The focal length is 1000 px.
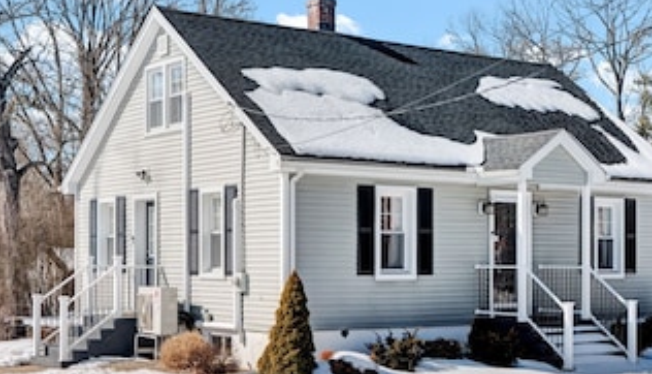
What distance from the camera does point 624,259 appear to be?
21.6 m

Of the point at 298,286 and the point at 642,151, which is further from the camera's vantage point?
the point at 642,151

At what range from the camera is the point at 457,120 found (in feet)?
67.3

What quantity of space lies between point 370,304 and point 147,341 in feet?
15.0

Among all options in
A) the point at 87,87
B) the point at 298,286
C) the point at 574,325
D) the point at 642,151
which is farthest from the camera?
the point at 87,87

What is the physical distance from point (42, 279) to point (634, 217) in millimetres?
15952

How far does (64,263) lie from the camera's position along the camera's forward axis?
93.4ft

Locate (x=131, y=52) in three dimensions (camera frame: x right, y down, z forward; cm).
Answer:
(-402, -277, 2094)

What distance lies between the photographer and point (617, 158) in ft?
72.2

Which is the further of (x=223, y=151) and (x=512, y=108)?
(x=512, y=108)

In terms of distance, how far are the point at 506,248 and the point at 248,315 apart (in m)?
5.81

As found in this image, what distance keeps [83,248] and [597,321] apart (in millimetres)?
11373

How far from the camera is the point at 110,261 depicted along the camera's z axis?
21749 millimetres

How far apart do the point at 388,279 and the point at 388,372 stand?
2239mm

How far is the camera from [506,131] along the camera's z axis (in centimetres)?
2100

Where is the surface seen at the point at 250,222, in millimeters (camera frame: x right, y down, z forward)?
(-1315, 617, 17647)

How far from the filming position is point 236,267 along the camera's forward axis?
17608 millimetres

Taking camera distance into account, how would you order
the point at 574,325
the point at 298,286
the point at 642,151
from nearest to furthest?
the point at 298,286, the point at 574,325, the point at 642,151

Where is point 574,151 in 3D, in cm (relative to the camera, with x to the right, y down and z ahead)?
(474, -67, 1885)

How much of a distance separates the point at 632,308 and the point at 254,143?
7.68m

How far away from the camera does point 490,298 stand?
18764 millimetres

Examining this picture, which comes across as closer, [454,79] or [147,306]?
[147,306]

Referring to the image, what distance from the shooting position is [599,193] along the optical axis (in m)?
21.3
